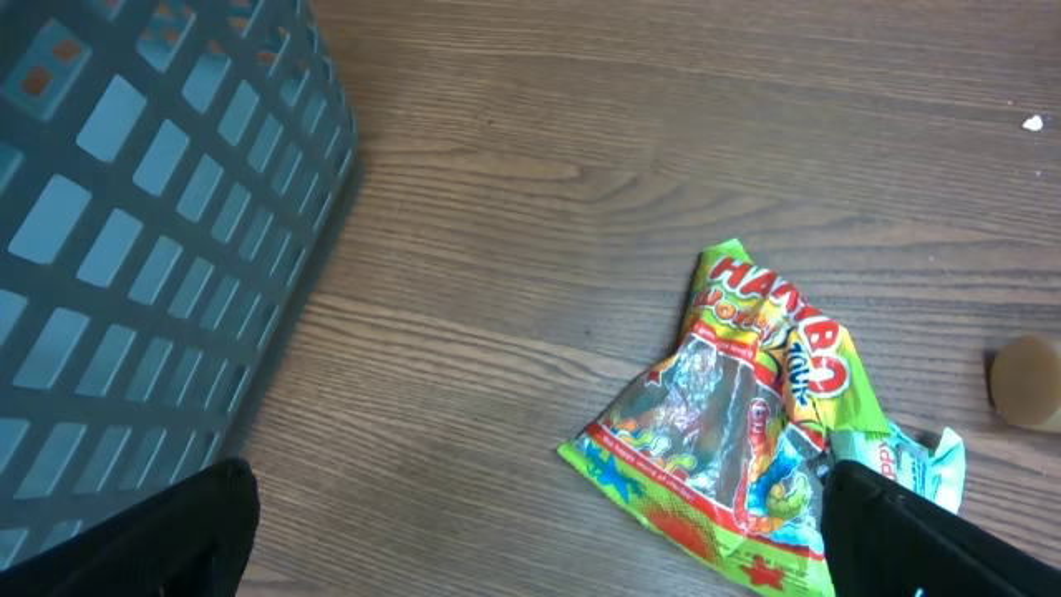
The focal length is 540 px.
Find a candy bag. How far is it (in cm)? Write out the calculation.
Pixel: (702, 450)
Edges: (679, 543), (839, 325)
Size in pixels = sqrt((839 - 679)^2 + (543 - 325)^2) = 270 px
Real size: about 13.5 cm
Distance = focal length * real size / size in pixels = 540 * 13.5 / 270 = 27.0 cm
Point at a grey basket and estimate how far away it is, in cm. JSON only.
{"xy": [183, 171], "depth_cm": 20.4}
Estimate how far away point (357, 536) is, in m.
0.303
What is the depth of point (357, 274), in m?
0.353
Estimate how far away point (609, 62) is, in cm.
38.6
